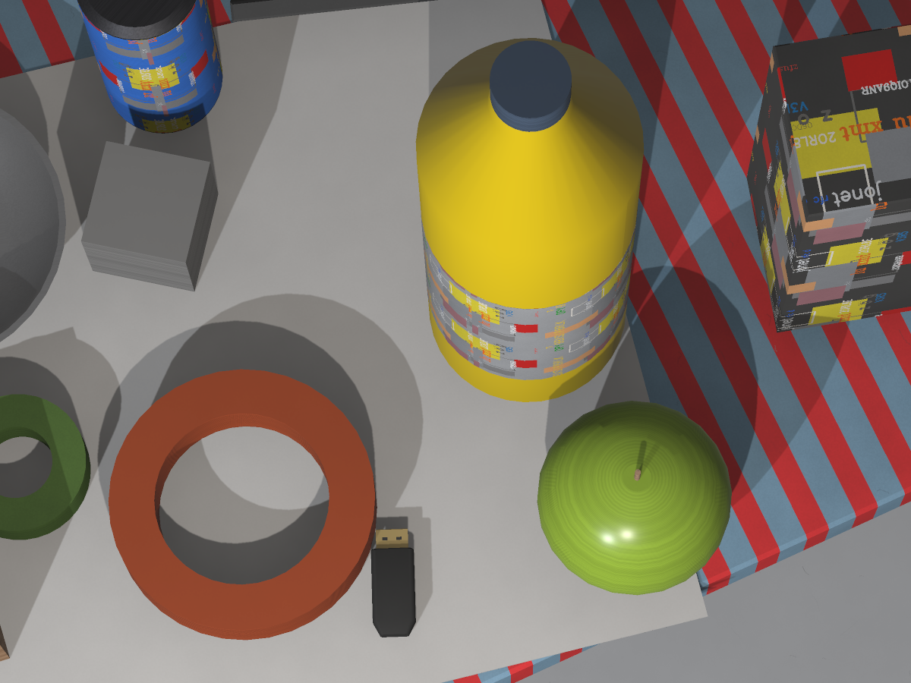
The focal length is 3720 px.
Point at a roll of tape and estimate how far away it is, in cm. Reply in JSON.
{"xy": [206, 417], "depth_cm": 162.3}
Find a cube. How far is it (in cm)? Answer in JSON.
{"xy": [149, 215], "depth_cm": 162.3}
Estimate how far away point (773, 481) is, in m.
1.637
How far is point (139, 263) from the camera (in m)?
1.636
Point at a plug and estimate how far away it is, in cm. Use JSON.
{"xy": [393, 583], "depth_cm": 161.6}
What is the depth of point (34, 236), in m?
1.657
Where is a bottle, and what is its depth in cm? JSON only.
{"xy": [528, 215], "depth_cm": 140.7}
